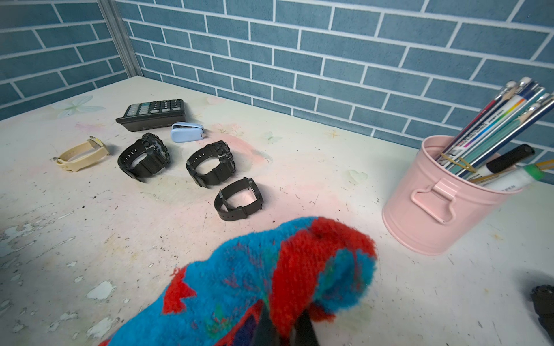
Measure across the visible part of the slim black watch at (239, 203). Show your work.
Actual span ≈ 5.7 cm
Edge pixels: (229, 184), (247, 217)
Span in the image = √((247 - 229)² + (217 - 184)²) = 38 px
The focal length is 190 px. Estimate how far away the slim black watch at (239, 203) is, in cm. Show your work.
Distance from the camera = focal length · actual span / span in the image = 190 · 5.7 / 38 = 28.5 cm
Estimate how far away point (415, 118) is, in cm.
43.9
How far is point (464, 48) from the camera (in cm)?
34.7
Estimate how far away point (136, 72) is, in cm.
65.2
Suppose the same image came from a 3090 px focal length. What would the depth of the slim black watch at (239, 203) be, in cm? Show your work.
Distance from the camera = focal length · actual span / span in the image = 3090 · 5.7 / 38 = 463.5 cm
